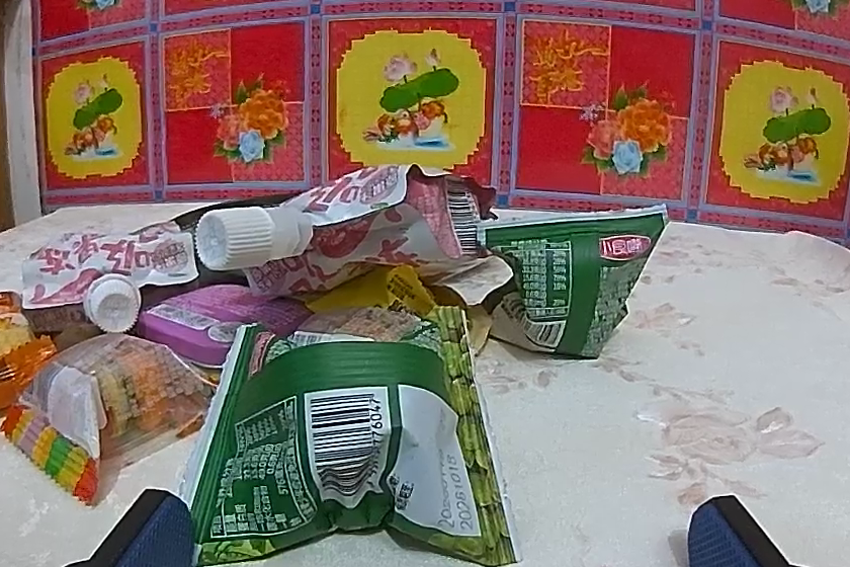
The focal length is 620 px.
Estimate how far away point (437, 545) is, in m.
0.112
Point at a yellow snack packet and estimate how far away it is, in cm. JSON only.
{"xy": [391, 288], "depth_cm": 17.9}
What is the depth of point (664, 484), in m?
0.137
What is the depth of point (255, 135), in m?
0.470
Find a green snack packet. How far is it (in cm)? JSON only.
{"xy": [576, 264], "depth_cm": 18.5}
